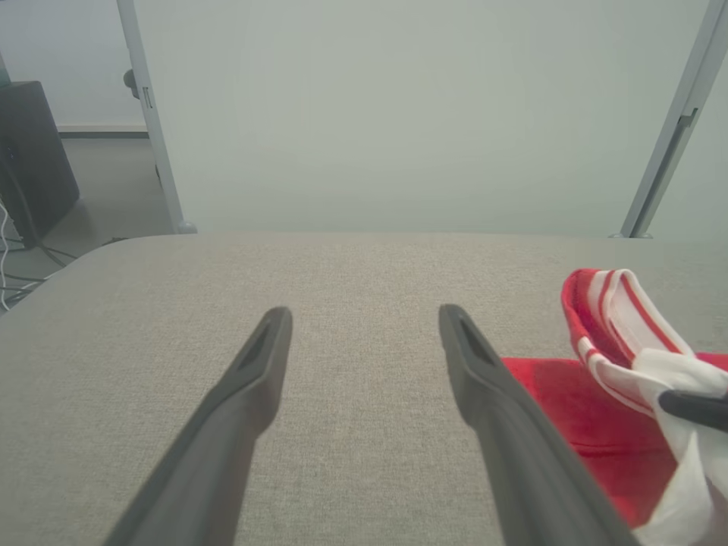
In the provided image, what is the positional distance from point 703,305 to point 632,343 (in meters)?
0.248

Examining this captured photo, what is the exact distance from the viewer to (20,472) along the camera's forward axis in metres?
0.205

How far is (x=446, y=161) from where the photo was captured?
29.05 inches

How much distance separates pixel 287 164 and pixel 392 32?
0.298 m

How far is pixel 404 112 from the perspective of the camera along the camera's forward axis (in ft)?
2.279

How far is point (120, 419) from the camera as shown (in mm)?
233

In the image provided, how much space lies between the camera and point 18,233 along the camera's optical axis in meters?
1.162

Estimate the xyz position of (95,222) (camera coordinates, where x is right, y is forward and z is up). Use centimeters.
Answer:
(-106.1, 147.8, 20.0)

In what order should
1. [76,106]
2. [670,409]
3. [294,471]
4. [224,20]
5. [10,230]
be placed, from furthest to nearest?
1. [76,106]
2. [10,230]
3. [224,20]
4. [294,471]
5. [670,409]

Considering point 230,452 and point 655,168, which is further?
point 655,168

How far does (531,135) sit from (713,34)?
0.345 m

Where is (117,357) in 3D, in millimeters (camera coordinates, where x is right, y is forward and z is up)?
(-189, 281, -65)

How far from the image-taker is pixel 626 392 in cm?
17.6

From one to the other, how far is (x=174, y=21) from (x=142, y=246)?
1.378 ft

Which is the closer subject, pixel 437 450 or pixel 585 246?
pixel 437 450

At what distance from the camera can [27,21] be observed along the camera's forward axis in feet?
7.748

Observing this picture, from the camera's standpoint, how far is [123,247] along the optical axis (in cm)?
47.0

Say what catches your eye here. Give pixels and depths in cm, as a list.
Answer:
- garment (555, 387): 24.9 cm
- dark computer tower (16, 151): 117.4 cm
